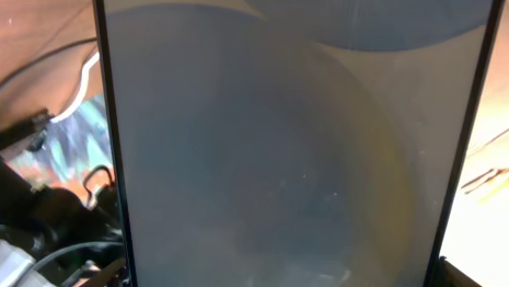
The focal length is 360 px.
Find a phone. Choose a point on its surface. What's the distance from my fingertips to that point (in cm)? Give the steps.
Where the fingertips would meet: at (265, 278), depth ≈ 9.5 cm
Phone: at (293, 62), depth ≈ 7.1 cm
Forward = object depth - fingertip depth = 7.1 - 9.5 = -2.4 cm
Right of the fingertips ≈ 0.6 cm
Down from the fingertips ≈ -5.2 cm
Total distance = √(forward² + right² + down²) = √((-2.4)² + 0.6² + (-5.2)²) = 5.8 cm
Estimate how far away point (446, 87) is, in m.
0.072
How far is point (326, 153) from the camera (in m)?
0.077
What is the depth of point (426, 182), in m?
0.078
